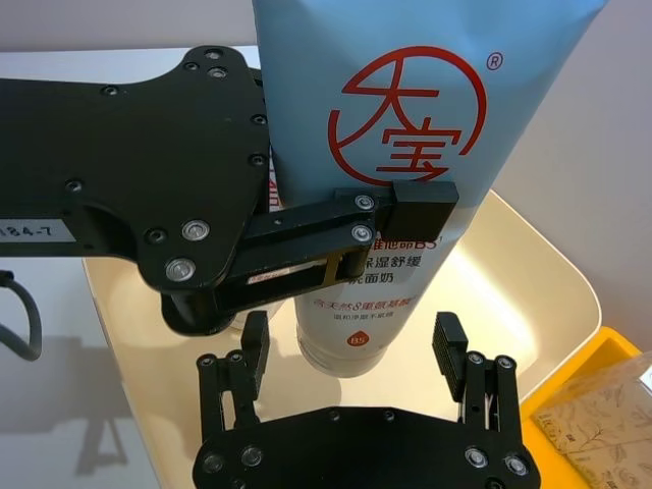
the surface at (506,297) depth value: 0.394 metres
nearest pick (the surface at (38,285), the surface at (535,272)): the surface at (38,285)
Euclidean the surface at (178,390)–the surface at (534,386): 0.247 metres
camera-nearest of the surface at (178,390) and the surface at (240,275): the surface at (240,275)
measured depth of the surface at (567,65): 0.309 metres
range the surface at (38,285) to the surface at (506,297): 0.408 metres
